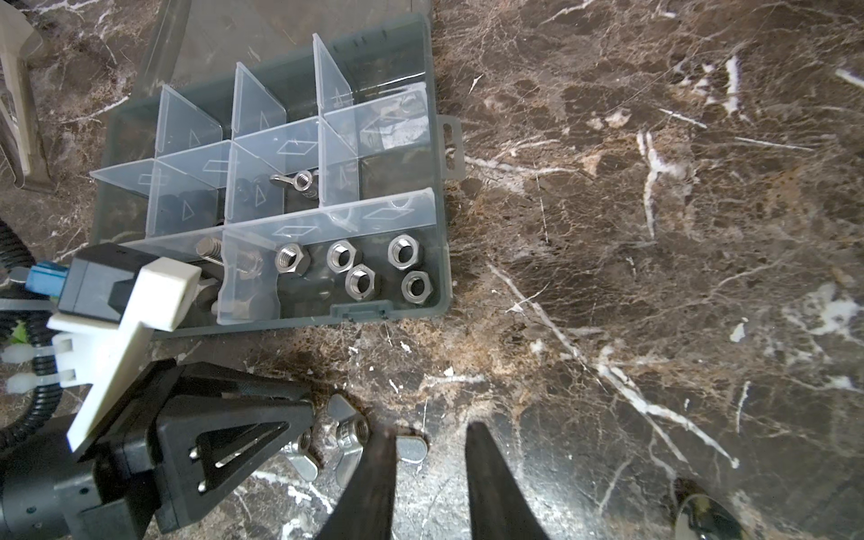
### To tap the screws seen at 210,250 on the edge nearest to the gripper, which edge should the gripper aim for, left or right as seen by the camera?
Right.

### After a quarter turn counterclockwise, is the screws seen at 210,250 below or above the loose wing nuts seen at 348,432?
Below.

